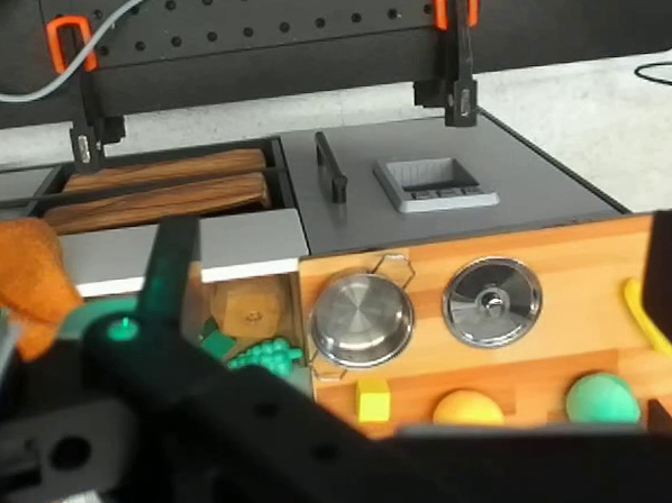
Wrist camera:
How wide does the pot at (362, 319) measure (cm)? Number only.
9.9
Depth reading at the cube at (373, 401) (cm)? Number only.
80.3
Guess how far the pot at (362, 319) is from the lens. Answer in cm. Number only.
79.3
